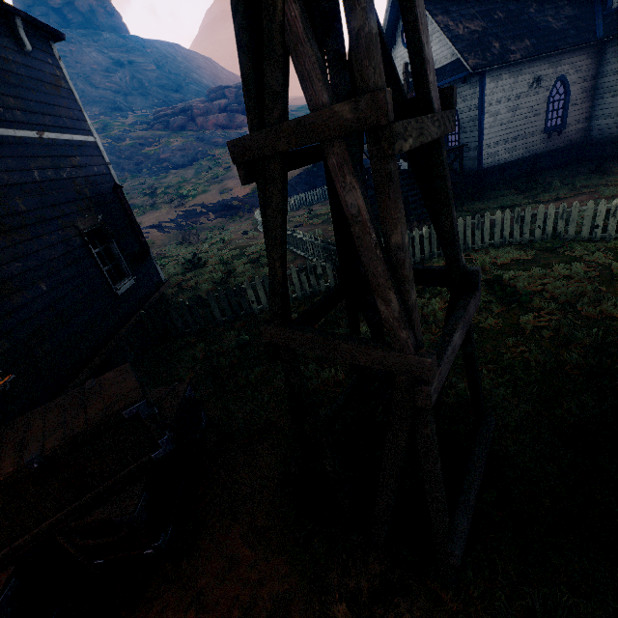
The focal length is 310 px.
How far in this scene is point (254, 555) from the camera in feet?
10.2

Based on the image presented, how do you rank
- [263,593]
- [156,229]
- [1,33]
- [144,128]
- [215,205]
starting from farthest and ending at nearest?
[144,128] > [215,205] > [156,229] > [1,33] > [263,593]

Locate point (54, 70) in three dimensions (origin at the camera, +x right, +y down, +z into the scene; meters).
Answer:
(-5.64, -5.28, 6.85)

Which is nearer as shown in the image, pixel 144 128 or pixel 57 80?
pixel 57 80

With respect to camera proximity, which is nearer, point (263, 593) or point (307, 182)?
point (263, 593)

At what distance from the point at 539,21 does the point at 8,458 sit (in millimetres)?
21814

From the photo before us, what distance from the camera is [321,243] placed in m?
10.1

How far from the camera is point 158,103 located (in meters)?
52.8

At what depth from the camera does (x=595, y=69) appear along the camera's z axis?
46.4ft

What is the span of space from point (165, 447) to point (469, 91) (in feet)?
58.6

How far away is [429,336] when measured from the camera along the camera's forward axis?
19.5 feet

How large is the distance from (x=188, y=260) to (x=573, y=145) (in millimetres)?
19850

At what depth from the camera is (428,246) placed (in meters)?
9.07

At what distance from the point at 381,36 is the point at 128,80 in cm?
7308

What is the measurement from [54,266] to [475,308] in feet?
22.4

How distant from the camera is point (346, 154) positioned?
162 cm

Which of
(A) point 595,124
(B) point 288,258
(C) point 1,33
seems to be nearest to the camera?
(C) point 1,33

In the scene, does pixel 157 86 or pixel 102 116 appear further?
pixel 157 86

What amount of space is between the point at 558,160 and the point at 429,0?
9.86 metres

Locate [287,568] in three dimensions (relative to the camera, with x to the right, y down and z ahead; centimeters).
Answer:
(-21, 255, 304)

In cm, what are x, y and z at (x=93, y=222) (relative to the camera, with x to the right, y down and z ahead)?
(-484, -194, 693)

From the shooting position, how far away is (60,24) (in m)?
59.1

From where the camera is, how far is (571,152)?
618 inches
